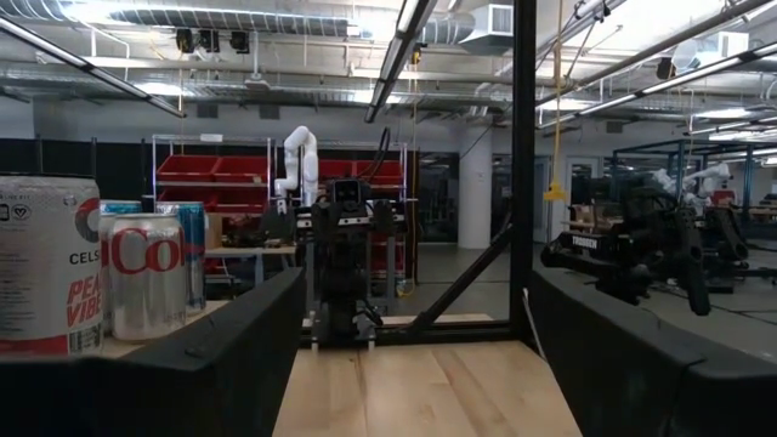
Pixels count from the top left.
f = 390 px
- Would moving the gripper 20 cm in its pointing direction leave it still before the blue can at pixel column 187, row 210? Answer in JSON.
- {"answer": true}
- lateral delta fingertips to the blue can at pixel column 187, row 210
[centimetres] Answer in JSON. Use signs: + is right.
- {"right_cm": -25.0}
